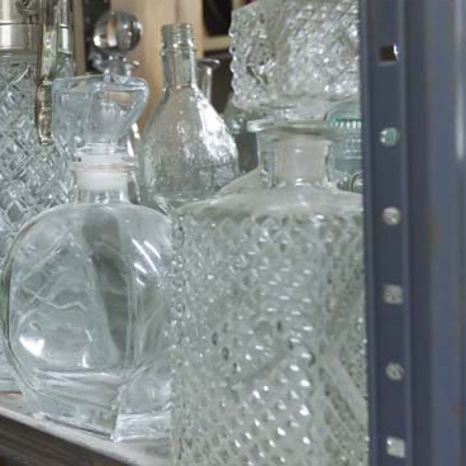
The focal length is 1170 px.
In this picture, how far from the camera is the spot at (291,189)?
about 60 cm
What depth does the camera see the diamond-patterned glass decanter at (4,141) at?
about 78 cm
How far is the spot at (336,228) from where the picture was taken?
about 58 cm
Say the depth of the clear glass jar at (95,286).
about 68 cm
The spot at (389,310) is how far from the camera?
about 55 cm
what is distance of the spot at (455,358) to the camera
about 54 cm
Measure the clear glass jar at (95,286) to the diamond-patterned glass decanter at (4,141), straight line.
about 14 cm
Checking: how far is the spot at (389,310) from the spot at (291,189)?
about 9 cm
